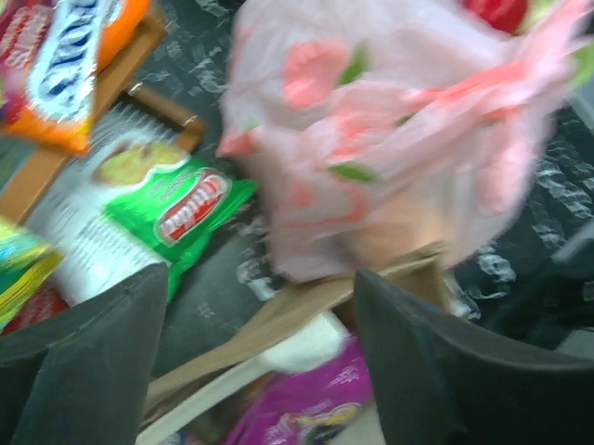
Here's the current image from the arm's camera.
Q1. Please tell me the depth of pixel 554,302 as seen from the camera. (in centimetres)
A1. 50.3 cm.

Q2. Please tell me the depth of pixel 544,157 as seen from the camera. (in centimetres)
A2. 57.6 cm.

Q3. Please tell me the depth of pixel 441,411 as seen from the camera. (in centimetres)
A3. 7.3 cm.

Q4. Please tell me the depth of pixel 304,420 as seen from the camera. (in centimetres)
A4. 29.9 cm.

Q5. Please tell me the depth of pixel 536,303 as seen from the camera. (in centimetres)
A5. 50.9 cm.

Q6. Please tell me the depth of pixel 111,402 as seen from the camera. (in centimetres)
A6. 8.8 cm.

